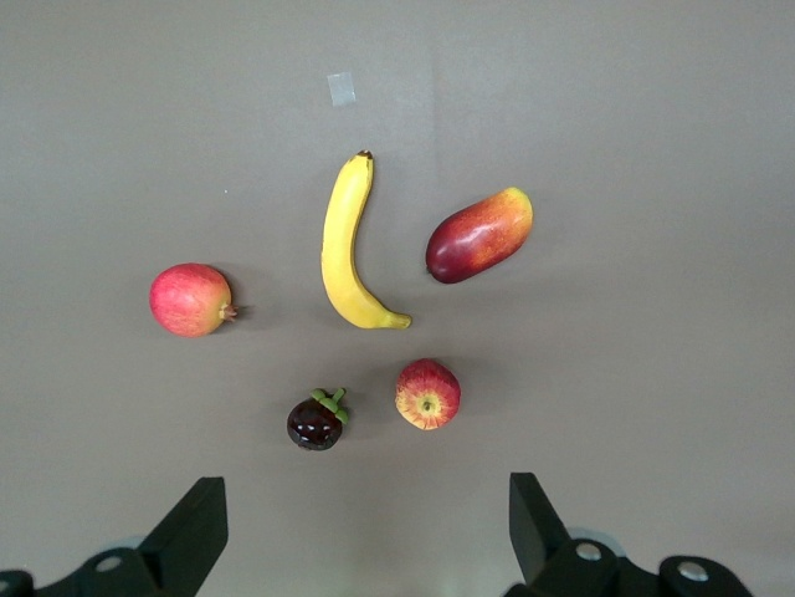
the move, not forward, that aims the claw at the oblong red-yellow mango-like fruit?
A. right 8.7cm / up 10.1cm B. right 8.7cm / down 10.1cm C. left 8.7cm / down 10.1cm D. left 8.7cm / up 10.1cm
A
Distance from the end of the fingers to the banana, please.
A. 18.9cm B. 35.0cm
B
Is the apple at (429, 391) on the gripper's right or left side?
A. right B. left
A
